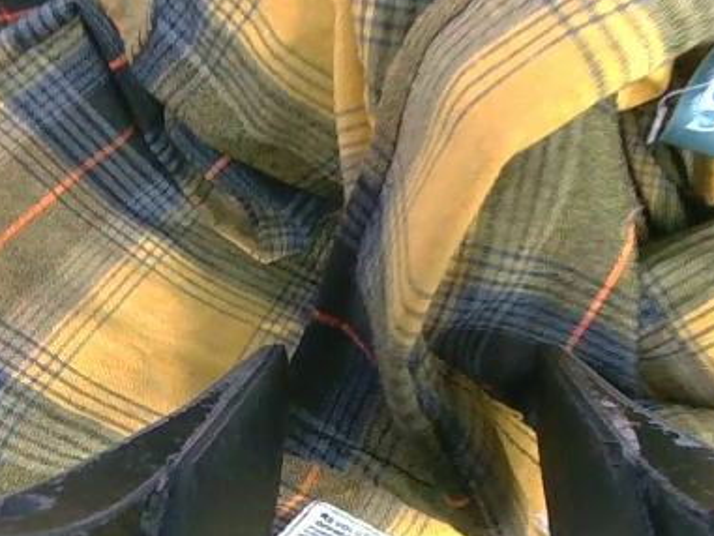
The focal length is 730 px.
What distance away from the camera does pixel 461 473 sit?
0.406ft

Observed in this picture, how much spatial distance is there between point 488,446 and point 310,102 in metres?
0.081

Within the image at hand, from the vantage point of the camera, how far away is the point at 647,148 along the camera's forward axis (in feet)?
0.551

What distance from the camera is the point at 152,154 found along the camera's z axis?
0.218 meters

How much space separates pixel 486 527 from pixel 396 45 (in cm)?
8.7

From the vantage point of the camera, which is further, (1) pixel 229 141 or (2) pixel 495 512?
(1) pixel 229 141

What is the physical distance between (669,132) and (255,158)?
0.099m

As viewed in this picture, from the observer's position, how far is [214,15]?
0.160 metres

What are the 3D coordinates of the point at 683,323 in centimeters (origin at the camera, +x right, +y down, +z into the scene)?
(7.9, 1.3, 17.1)

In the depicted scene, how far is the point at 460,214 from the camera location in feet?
0.308

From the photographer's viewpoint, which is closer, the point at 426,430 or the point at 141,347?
the point at 426,430

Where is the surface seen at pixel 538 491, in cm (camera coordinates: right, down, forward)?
(3.5, 4.3, 13.8)

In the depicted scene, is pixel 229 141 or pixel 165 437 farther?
pixel 229 141

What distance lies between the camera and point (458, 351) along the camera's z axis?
150 mm

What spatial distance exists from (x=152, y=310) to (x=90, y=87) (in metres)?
0.063

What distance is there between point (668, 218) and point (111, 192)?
154 mm

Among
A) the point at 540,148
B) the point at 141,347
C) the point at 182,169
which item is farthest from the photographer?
the point at 182,169

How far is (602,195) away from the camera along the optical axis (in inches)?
5.90

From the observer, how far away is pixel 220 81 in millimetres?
169

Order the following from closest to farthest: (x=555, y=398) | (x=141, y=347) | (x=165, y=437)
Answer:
(x=165, y=437)
(x=555, y=398)
(x=141, y=347)

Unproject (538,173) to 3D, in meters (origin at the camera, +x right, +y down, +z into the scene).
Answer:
(0.037, -0.019, 0.145)

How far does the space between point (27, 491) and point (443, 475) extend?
0.068m

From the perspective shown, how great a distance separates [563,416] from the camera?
0.118 metres
